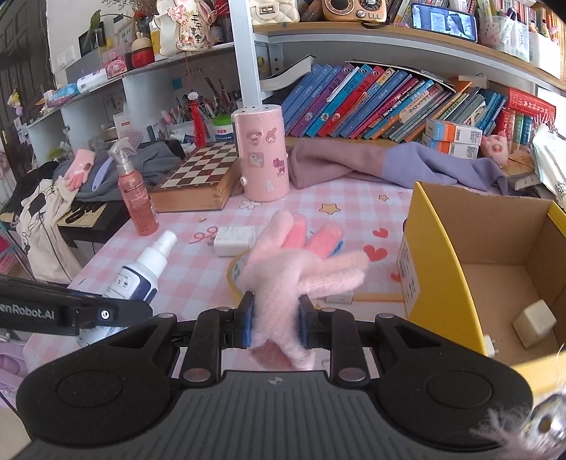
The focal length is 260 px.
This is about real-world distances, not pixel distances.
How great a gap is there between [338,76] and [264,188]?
13.70 inches

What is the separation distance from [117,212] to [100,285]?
202mm

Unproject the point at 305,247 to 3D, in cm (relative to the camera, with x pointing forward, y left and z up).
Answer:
(18.2, -2.2, -0.9)

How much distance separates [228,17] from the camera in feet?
1.65

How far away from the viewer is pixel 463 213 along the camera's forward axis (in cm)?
25.7

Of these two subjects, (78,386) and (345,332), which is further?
(345,332)

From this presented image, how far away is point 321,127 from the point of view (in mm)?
619

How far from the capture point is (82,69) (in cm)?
75.5

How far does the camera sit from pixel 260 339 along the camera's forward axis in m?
0.11

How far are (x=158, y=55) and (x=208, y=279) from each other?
0.63 m

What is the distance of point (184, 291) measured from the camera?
32.2cm

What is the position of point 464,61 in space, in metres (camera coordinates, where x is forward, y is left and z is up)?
(0.481, -0.547, 0.499)

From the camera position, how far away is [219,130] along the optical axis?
0.67m

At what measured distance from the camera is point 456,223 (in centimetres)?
26.8

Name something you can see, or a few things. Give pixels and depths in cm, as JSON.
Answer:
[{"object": "yellow box", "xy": [442, 255], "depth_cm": 18.0}]

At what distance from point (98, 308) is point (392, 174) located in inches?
20.32

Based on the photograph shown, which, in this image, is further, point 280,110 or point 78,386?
point 280,110

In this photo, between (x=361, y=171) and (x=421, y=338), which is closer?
(x=421, y=338)
